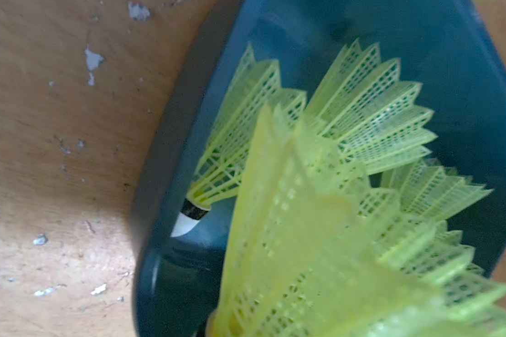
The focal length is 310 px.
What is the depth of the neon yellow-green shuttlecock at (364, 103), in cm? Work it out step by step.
Real size ≈ 6.7 cm
Endpoints: (329, 69), (420, 157)
Size in pixels = √((420 - 329)² + (157 - 69)²) = 127 px
Distance from the camera = focal length · real size / size in pixels = 310 · 6.7 / 127 = 16.4 cm
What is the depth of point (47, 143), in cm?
12.3
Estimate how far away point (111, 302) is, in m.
0.158
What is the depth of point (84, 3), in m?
0.115
